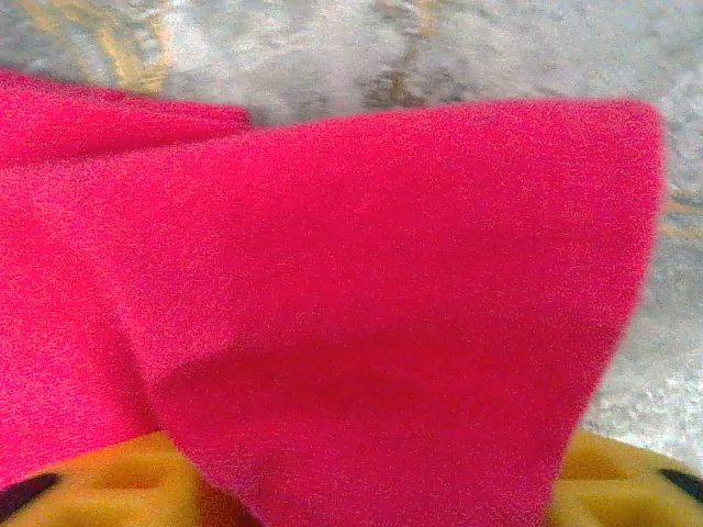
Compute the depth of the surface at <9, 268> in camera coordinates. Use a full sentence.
The distance between the camera and the surface at <9, 268> comes out to 7.8 centimeters.

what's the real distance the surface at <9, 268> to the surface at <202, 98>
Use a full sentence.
The distance of the surface at <9, 268> from the surface at <202, 98> is about 4.7 centimeters.

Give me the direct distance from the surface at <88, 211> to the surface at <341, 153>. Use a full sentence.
The straight-line distance between the surface at <88, 211> and the surface at <341, 153> is 4.3 centimeters.

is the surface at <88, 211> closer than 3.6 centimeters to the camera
No

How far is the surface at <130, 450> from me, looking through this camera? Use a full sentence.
The distance between the camera and the surface at <130, 450> comes out to 7.2 centimeters.

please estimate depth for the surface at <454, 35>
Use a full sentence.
In this image, the depth of the surface at <454, 35> is roughly 6.8 centimeters.

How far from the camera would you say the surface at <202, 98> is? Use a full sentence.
The depth of the surface at <202, 98> is 7.3 centimeters.

